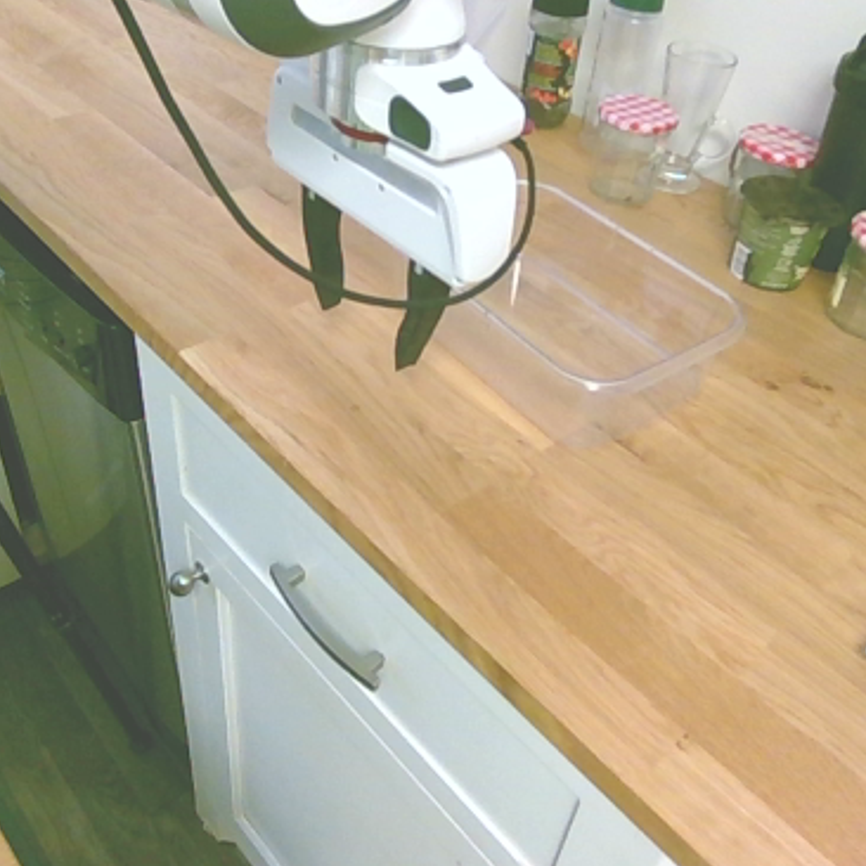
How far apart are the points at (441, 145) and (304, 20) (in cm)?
10.3
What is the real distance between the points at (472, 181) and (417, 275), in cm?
9.0
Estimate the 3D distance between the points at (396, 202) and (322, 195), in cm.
8.5
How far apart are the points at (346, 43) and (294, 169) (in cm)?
18.5
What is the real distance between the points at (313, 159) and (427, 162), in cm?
12.1
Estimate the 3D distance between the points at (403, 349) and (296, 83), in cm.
18.2
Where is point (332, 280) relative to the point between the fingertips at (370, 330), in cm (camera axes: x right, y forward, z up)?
-2.8, 0.7, 3.6
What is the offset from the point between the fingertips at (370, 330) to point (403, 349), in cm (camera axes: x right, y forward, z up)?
2.5, -4.1, -1.4
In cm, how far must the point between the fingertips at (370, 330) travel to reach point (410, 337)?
6.1
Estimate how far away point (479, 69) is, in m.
0.527
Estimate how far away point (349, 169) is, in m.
0.573
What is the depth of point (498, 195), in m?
0.516
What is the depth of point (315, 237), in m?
0.641
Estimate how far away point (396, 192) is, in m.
0.547
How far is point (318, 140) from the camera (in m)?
0.586
